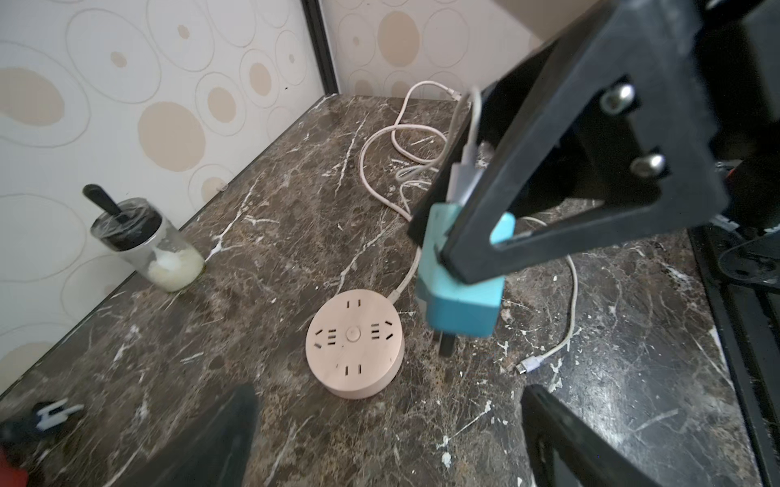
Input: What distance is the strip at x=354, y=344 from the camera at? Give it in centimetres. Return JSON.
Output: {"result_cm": 28}
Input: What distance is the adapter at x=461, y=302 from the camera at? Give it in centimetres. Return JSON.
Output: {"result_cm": 10}
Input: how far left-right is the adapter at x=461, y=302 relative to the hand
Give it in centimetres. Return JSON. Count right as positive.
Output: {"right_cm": 3}
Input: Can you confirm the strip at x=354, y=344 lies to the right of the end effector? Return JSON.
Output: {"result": false}
